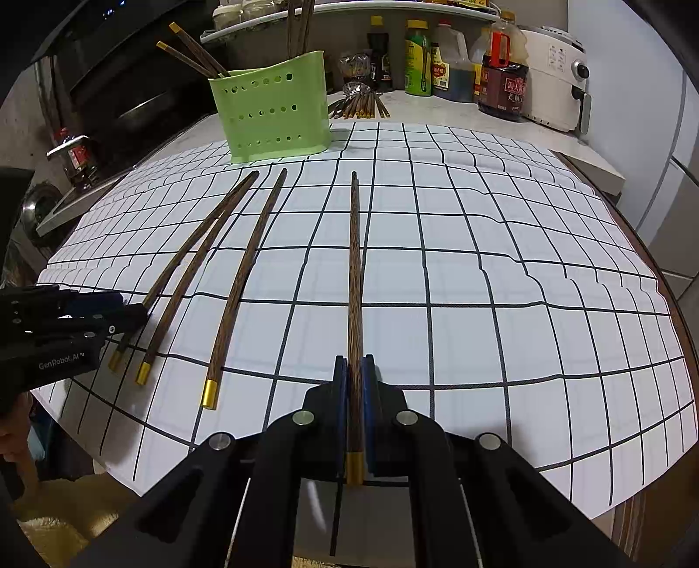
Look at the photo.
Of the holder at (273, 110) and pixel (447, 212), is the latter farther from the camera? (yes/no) no
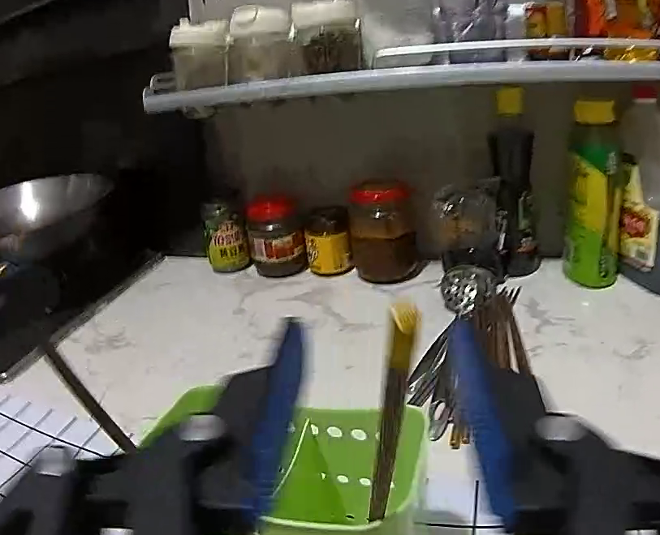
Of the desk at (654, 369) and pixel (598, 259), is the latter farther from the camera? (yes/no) yes
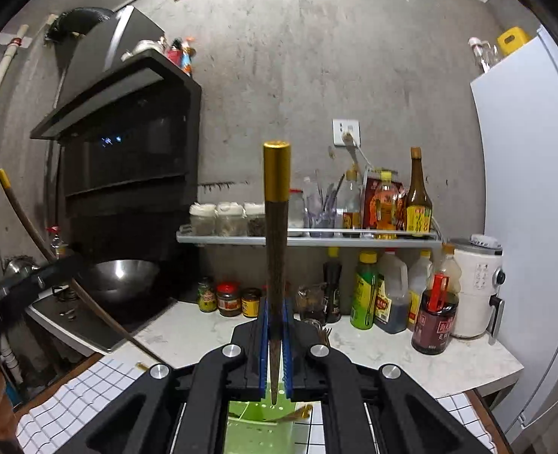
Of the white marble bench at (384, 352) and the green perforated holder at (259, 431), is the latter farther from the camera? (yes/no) no
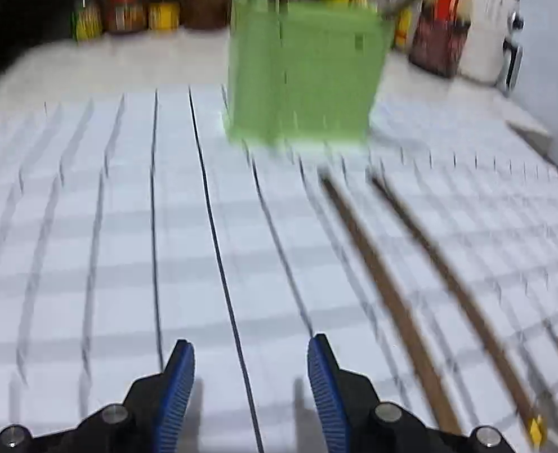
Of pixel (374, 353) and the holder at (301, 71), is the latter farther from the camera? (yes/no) yes
